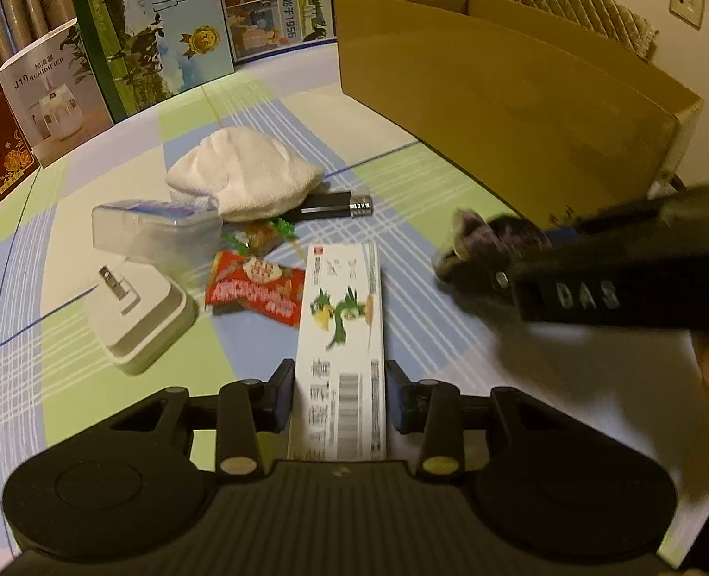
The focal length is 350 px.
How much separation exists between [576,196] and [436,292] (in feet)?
0.373

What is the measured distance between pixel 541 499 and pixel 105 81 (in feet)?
1.856

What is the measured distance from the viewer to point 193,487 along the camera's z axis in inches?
1.99

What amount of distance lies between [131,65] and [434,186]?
0.440 m

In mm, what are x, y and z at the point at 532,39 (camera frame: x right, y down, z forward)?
(106, -144, 143)

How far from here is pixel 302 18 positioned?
0.449 metres

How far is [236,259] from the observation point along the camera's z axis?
20.1 centimetres

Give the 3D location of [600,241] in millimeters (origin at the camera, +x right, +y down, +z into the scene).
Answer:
(73, -14, 83)

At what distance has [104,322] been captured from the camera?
0.532ft

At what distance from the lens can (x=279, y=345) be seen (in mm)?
186

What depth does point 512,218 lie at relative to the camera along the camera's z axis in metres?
0.168

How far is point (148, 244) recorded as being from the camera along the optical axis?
0.183m

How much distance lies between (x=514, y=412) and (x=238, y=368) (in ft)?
0.474

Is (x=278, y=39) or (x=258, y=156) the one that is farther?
(x=278, y=39)

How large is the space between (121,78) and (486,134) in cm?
47.0

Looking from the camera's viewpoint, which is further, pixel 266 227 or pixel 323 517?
pixel 266 227

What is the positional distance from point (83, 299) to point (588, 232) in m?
0.334

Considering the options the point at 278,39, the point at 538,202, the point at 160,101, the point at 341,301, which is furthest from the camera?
the point at 278,39

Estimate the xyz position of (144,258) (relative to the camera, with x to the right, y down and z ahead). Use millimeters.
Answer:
(-132, -18, 188)

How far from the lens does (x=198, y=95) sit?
1.301ft

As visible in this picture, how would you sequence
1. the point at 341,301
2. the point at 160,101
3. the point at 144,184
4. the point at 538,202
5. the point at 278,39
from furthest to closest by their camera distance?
the point at 278,39
the point at 160,101
the point at 144,184
the point at 538,202
the point at 341,301

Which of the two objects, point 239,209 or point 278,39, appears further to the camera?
point 278,39

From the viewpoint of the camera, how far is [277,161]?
0.756 ft
